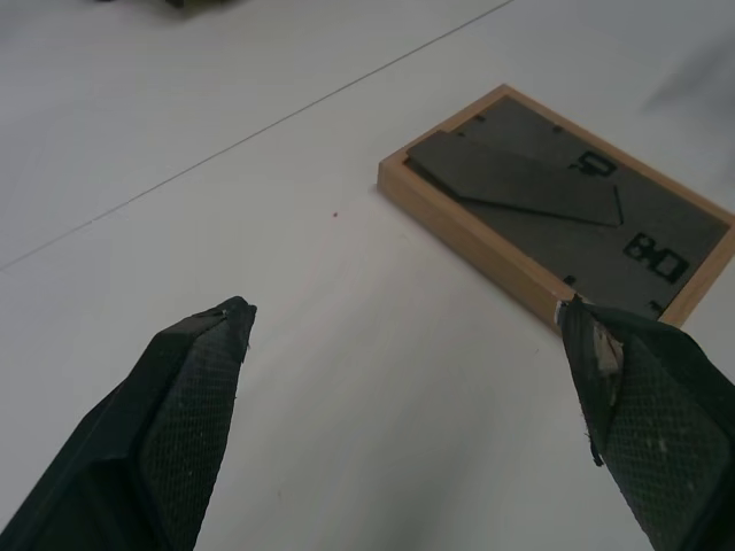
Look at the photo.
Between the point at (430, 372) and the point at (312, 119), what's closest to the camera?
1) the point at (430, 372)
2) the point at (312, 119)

1) the point at (430, 372)

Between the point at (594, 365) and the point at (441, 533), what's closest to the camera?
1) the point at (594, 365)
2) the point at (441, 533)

1) the point at (594, 365)

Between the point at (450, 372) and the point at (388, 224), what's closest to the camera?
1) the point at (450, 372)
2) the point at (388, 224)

1) the point at (450, 372)

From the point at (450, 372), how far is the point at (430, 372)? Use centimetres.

0.9 centimeters

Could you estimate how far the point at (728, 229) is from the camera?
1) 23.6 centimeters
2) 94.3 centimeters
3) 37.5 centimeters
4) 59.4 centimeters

1) 23.6 centimeters

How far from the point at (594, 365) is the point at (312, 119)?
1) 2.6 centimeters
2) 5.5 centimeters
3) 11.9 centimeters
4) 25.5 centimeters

4) 25.5 centimeters

